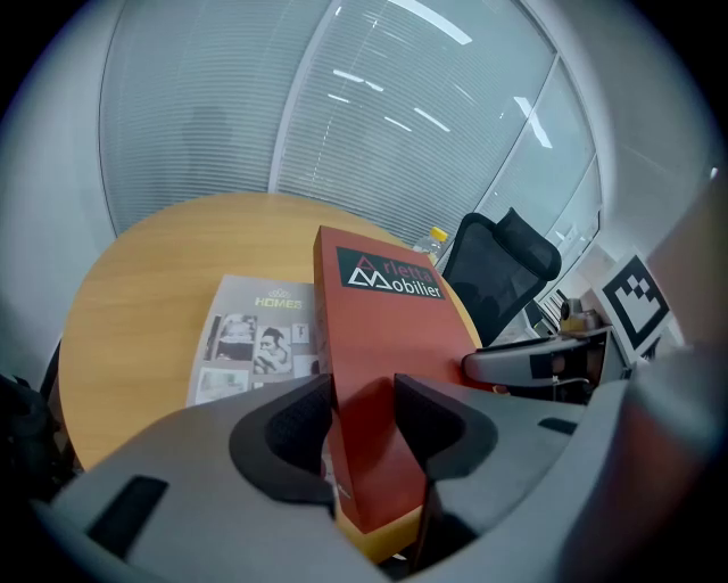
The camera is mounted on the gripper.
the grey magazine-like book at (257,342) distance from lens ... 7.0 inches.
pixel (218,171) distance to camera ... 20.4 inches.
estimated 3D distance, the grey magazine-like book at (257,342) to the red book at (382,342) ... 5.9 inches.
viewer distance to the red book at (382,342) ... 4.6 inches.
